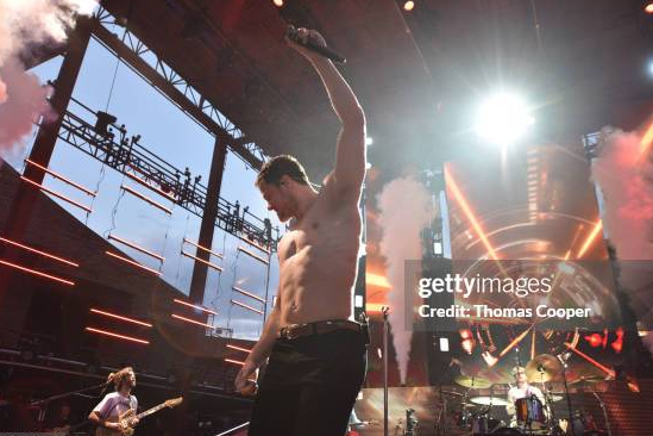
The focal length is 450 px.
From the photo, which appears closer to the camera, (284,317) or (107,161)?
(284,317)

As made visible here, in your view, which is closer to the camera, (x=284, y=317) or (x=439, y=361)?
(x=284, y=317)

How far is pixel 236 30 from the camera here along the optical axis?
8.64 meters

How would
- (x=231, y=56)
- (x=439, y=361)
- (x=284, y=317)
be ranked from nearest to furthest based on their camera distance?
(x=284, y=317) → (x=439, y=361) → (x=231, y=56)

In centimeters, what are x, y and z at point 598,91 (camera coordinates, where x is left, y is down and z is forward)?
(-544, -253, 879)

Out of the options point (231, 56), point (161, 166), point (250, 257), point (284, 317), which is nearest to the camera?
point (284, 317)

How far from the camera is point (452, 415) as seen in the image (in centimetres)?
730

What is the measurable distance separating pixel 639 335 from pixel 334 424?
7.89m

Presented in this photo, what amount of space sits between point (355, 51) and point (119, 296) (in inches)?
358

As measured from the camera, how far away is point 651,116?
7993 millimetres

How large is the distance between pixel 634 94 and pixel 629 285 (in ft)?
12.9

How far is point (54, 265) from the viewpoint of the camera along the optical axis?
10901 mm

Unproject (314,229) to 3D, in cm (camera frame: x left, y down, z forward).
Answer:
(4, 4, 164)

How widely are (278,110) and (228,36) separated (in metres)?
2.09

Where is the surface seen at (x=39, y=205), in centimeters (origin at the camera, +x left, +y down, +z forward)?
(665, -29, 1061)

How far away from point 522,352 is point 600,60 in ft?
18.6

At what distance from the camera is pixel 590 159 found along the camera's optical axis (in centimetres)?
839

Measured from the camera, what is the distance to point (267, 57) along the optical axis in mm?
9215

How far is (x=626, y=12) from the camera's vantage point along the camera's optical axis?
24.7 ft

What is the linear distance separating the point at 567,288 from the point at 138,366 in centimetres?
1083

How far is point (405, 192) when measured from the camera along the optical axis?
8.91 meters

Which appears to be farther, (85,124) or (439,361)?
(85,124)

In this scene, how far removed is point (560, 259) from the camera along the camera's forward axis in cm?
769
